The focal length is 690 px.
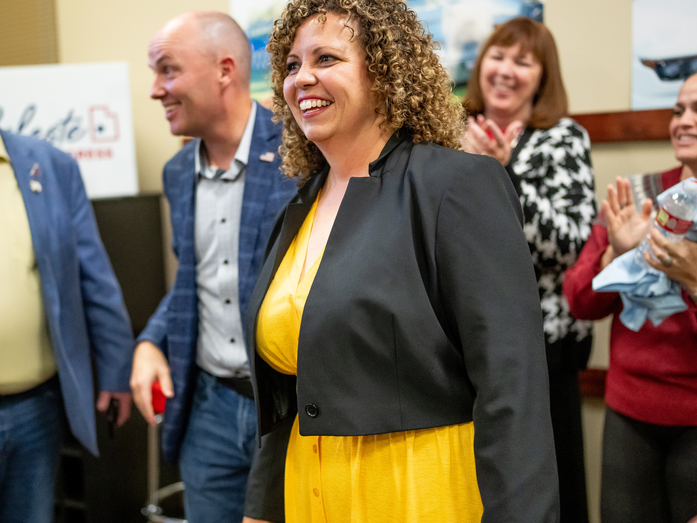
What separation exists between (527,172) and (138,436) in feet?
7.25

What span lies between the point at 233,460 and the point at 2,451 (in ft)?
2.22

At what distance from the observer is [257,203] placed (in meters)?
1.84

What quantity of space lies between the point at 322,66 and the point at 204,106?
777 mm

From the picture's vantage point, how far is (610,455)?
6.39 ft

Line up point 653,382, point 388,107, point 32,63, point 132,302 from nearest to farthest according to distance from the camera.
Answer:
1. point 388,107
2. point 653,382
3. point 132,302
4. point 32,63

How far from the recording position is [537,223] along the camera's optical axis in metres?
2.05

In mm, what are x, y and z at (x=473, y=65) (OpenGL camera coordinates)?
(503, 794, -2813)

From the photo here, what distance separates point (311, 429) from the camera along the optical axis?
1.17 meters

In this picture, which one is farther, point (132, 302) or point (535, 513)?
point (132, 302)

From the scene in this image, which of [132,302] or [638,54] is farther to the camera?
[132,302]

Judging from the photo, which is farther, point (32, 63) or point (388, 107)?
point (32, 63)

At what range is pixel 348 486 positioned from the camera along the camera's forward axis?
1.20 metres

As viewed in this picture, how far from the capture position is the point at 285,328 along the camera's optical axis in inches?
49.5

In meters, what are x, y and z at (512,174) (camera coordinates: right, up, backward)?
(0.47, 0.25, -1.99)

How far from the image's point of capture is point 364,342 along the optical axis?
1.12m

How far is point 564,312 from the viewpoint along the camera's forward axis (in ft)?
6.96

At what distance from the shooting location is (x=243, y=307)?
183 centimetres

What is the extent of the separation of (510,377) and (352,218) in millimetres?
375

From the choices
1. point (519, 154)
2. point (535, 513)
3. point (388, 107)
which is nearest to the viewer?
point (535, 513)

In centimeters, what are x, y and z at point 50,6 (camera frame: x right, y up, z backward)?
(-173, 148, -392)

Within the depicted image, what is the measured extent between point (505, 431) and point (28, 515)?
1.61 meters

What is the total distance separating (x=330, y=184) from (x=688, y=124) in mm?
1080
